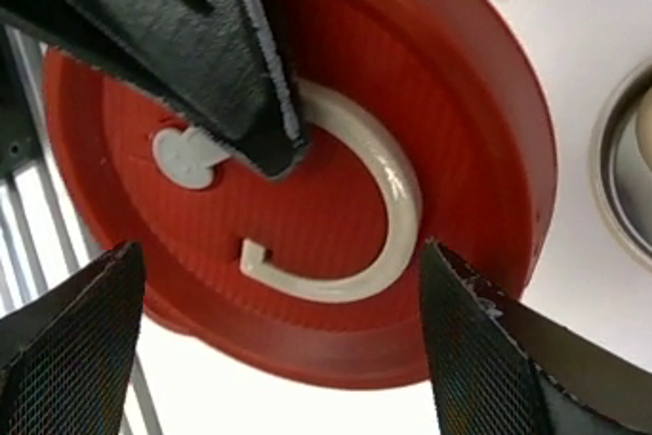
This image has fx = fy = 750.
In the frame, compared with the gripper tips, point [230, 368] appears lower.
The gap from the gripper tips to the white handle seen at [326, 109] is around 30 millimeters.
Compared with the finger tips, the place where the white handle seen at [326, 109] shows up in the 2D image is higher.
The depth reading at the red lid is 133 millimeters.
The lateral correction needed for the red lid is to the right.
